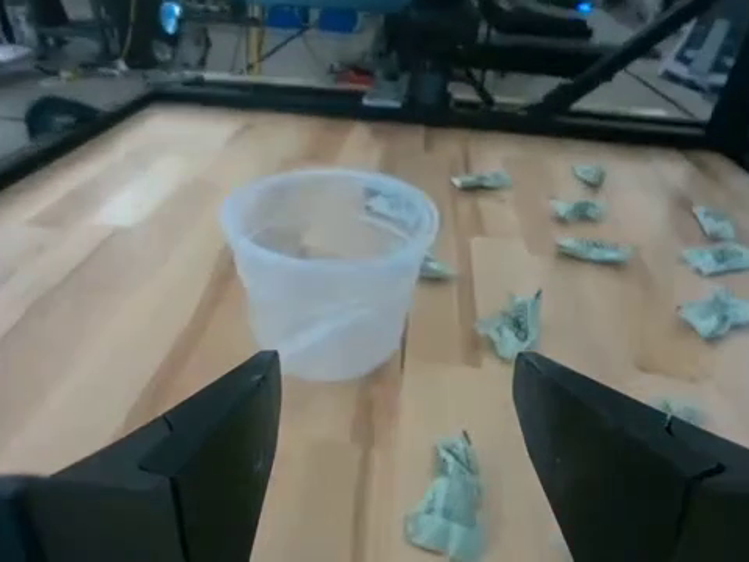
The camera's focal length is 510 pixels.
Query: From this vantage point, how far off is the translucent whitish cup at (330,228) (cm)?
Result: 29.6 cm.
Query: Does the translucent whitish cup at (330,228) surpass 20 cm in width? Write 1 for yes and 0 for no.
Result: 0
